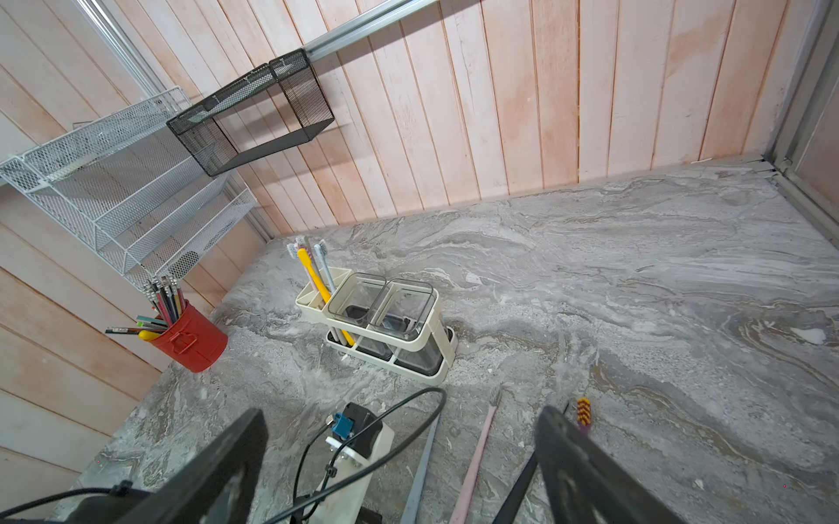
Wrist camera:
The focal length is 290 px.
Q1. What movement along the gripper's own three axes takes its tips to the pink toothbrush? Give it in cm. Reply in plain English.
A1. 6.0 cm right, 26.4 cm down and 10.3 cm forward to reach the pink toothbrush.

